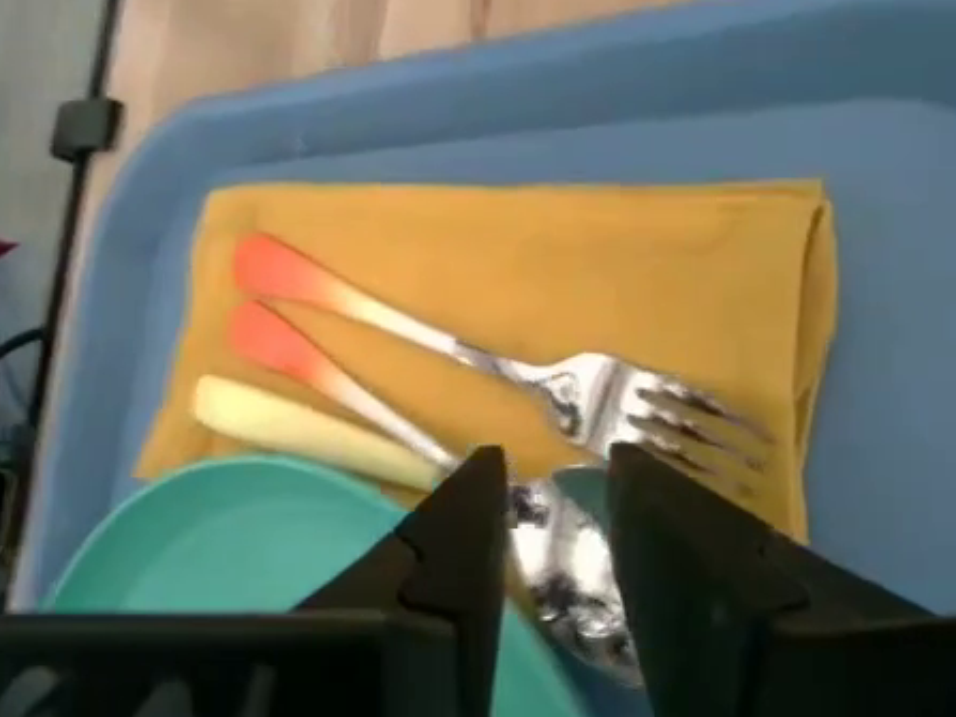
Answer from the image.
If you moved straight from the lens to each object at the same pace, which trip, to the spoon located at <561, 555> or the cutlery handles located at <272, 343>, would be quicker?
The spoon.

A horizontal line sweeps down the photo from the top edge. Which of the spoon located at <561, 555> or the fork located at <591, 382> does it touch first?
The fork.

Which way would you flick the cutlery handles located at <272, 343>, left or right from the camera's view, to shrink its gap to the spoon located at <561, 555>?
Right.

The cutlery handles located at <272, 343> would fall on which page of a book spread, left or right, if the image is printed as-is?
Left.

Reading the picture as a north-up map, is the spoon located at <561, 555> further south than the cutlery handles located at <272, 343>?
Yes.

Of the statements the cutlery handles located at <272, 343> is nearer or the spoon located at <561, 555> is nearer, regarding closeness to the lens, which one holds?
The spoon is nearer.

